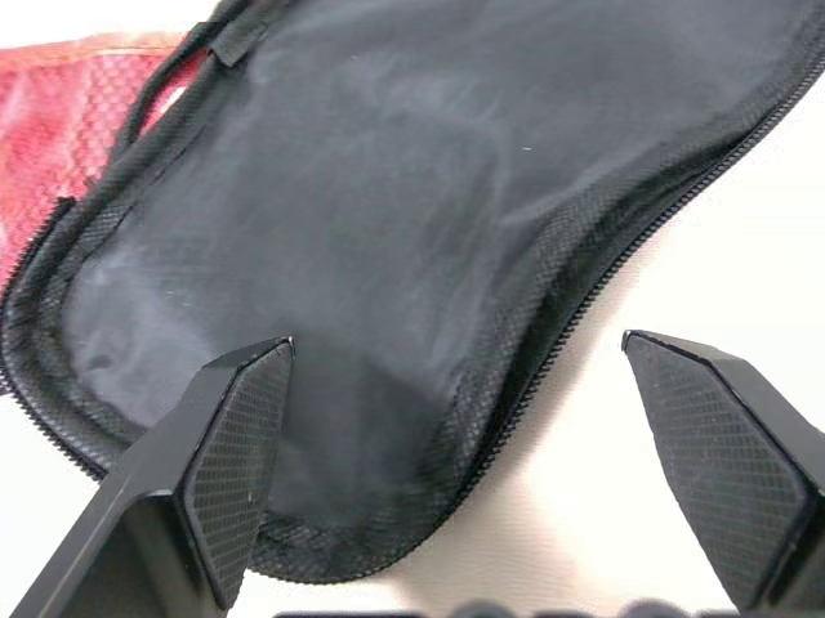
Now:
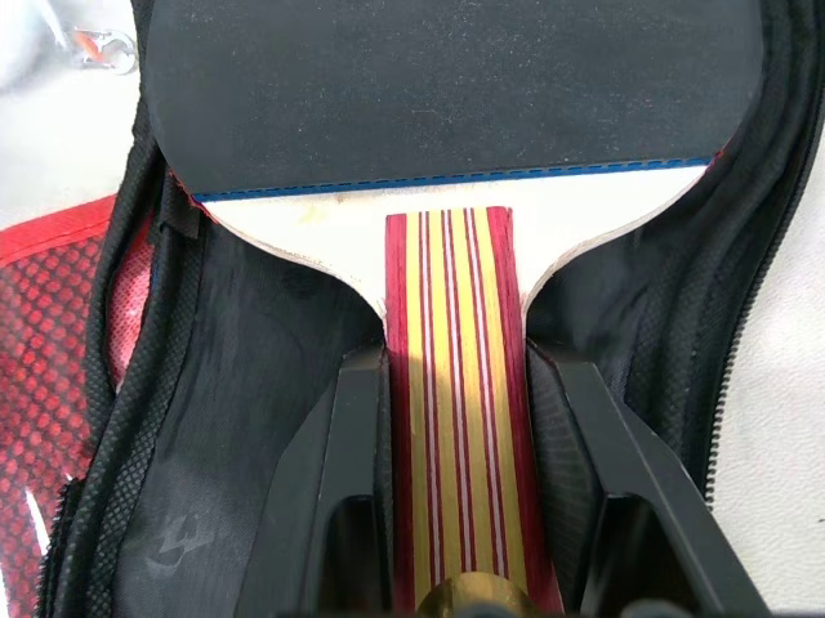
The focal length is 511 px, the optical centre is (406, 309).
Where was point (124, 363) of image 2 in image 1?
[139, 139]
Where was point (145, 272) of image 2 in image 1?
[186, 85]
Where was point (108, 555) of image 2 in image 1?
[75, 260]
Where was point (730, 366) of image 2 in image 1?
hidden
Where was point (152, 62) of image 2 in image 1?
out of view
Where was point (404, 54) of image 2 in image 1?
out of view
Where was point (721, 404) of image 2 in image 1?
hidden
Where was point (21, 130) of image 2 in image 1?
out of view
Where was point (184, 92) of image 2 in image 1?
out of view
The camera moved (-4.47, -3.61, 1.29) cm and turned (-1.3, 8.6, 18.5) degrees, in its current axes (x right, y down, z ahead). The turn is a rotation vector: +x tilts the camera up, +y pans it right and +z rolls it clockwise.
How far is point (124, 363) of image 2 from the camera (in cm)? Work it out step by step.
In image 1: (139, 139)
Lens distortion: small
Corrected for the turn = (139, 139) rotated by (1.3, -8.6, -18.5) degrees = (-18, 225)
Parallax in x = -18 - 124 = -142 px
Pixels from centre = -18 - 406 = -424 px
Depth = (focal length · move right - pixels from centre · move ahead) / parallax = (511 · (-4.47) - (-424) · 1.29) / (-142) = (-2284.17 - (-546.96)) / (-142) = -1737.21 / (-142) = 12.2 cm
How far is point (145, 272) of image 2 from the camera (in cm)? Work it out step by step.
In image 1: (186, 85)
Lens distortion: small
Corrected for the turn = (186, 85) rotated by (1.3, -8.6, -18.5) degrees = (16, 153)
Parallax in x = 16 - 145 = -129 px
Pixels from centre = 16 - 406 = -390 px
Depth = (focal length · move right - pixels from centre · move ahead) / parallax = (511 · (-4.47) - (-390) · 1.29) / (-129) = (-2284.17 - (-503.1)) / (-129) = -1781.07 / (-129) = 13.8 cm
